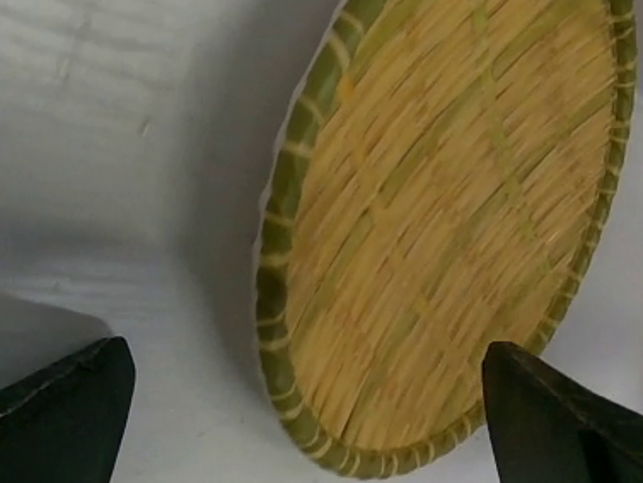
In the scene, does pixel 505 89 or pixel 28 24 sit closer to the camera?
pixel 28 24

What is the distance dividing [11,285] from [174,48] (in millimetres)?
57

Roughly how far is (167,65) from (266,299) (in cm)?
5.3

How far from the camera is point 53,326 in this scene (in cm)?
13.7

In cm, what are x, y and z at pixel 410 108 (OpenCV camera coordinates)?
(2.3, -3.5, 17.9)

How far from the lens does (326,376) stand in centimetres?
18.1

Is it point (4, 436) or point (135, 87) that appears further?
point (135, 87)

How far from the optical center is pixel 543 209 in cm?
24.8

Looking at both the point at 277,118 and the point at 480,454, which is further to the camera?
the point at 480,454

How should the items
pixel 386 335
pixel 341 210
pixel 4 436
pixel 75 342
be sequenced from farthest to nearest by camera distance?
pixel 386 335, pixel 341 210, pixel 75 342, pixel 4 436

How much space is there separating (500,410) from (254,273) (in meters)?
0.059

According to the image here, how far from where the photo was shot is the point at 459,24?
17.9cm

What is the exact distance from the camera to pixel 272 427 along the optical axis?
0.197m

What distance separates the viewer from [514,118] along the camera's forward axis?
8.60 inches

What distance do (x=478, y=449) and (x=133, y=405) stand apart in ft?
0.656

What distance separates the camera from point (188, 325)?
0.162m

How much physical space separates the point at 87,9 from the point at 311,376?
0.330 feet

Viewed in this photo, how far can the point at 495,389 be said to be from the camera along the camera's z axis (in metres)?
0.138

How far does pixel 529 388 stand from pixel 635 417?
0.020 meters

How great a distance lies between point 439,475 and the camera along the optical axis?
0.287m

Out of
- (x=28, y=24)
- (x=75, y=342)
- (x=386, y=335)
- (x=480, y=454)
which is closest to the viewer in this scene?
(x=28, y=24)

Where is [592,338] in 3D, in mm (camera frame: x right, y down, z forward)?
(151, 54, 368)

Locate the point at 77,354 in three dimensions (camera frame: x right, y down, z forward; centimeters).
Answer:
(-4.8, 2.2, 13.2)
